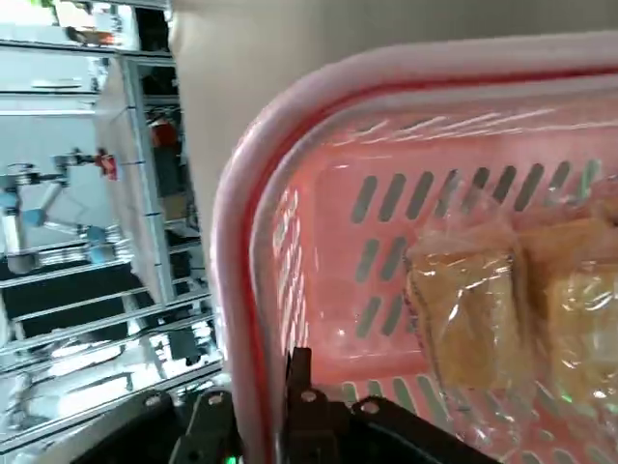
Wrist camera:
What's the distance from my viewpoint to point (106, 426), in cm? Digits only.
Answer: 9
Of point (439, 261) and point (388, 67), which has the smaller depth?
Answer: point (388, 67)
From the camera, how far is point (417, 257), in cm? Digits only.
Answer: 24
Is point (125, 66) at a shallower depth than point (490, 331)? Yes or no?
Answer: no
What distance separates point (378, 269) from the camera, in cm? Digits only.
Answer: 25
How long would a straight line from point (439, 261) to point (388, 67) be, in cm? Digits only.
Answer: 18
